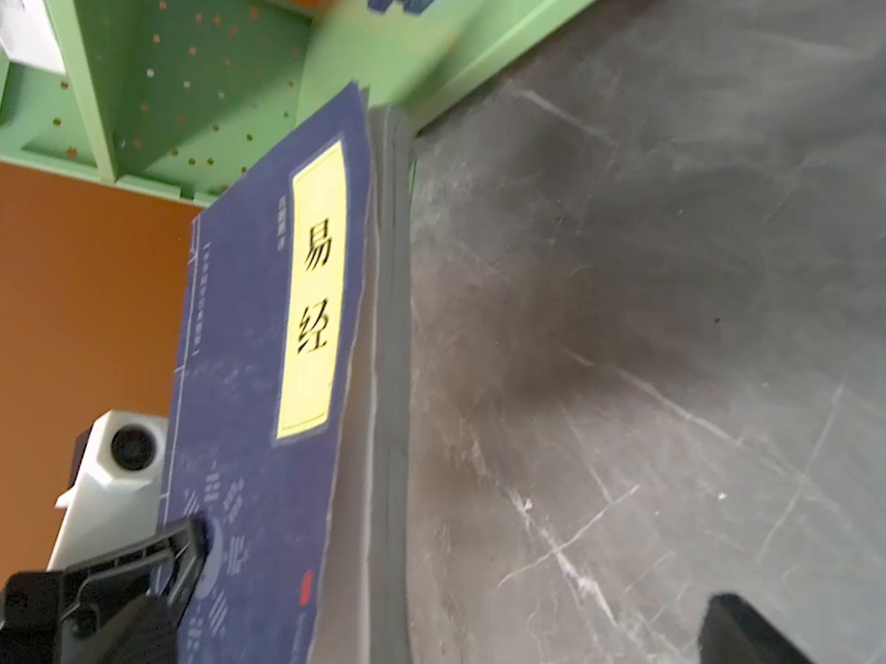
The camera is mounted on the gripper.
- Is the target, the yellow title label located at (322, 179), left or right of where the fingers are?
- Left
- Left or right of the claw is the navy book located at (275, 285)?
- Left
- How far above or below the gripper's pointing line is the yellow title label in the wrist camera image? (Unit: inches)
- Up by 1.0 in
